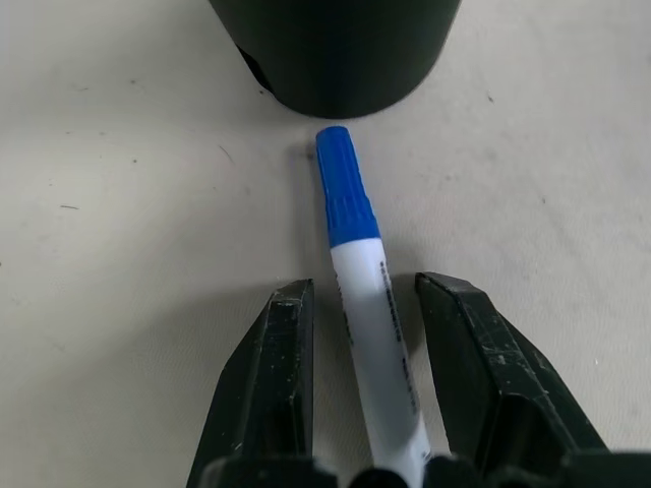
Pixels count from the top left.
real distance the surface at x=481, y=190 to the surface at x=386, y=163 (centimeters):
3
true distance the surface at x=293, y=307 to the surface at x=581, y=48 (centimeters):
12
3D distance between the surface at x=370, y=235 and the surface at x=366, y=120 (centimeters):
4
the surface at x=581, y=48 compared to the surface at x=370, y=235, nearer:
surface at x=370, y=235
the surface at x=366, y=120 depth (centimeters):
12
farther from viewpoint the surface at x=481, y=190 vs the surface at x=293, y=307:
surface at x=481, y=190
